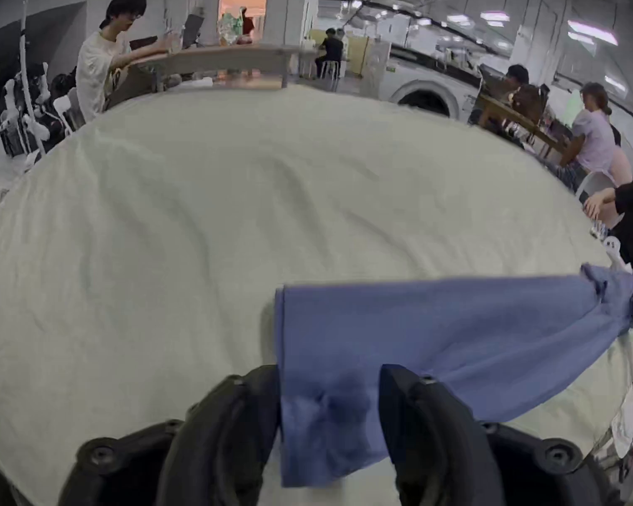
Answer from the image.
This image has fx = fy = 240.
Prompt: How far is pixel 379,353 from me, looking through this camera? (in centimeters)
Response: about 13.8 cm

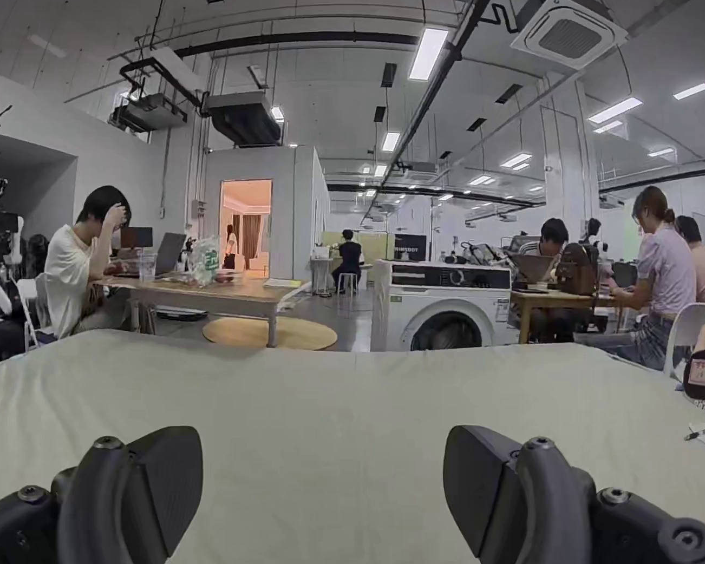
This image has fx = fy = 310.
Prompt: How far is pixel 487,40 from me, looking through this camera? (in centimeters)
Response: about 444.2 cm

